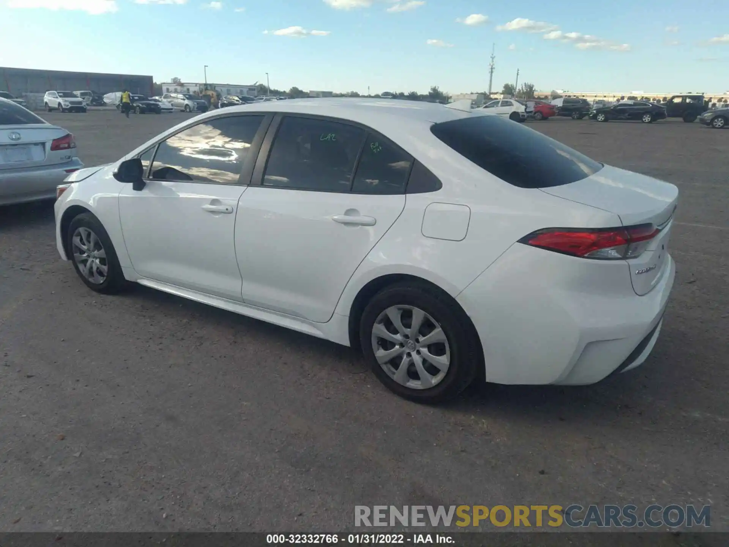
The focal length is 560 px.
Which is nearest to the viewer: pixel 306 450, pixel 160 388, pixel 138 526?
pixel 138 526

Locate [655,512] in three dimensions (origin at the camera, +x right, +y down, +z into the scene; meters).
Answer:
(1.28, 1.05, 2.46)

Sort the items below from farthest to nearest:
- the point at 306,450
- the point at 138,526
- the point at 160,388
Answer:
the point at 160,388 → the point at 306,450 → the point at 138,526

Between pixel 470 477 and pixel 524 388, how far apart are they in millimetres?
984

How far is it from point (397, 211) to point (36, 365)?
2.61 meters

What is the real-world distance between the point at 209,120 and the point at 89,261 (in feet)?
5.83

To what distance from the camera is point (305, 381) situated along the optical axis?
357 cm

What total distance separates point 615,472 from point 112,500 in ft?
7.73

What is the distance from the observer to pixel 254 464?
2.77 meters

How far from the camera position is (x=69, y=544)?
2291mm

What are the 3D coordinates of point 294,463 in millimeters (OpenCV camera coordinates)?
(-348, 944, 2781)

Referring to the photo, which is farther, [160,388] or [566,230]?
[160,388]

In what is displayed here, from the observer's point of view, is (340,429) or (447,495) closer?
(447,495)

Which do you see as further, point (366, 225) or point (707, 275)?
point (707, 275)

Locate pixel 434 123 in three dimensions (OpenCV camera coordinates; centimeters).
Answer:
(43, -91, 339)

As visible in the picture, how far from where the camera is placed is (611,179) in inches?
133

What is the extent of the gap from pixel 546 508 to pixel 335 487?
0.96 m

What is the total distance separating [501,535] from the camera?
2365 mm

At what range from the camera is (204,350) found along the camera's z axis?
397 centimetres

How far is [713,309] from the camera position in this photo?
4.61 metres

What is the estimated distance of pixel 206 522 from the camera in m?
2.41

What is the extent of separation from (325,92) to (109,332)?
7532 millimetres

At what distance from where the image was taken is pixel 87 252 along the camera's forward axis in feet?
16.0
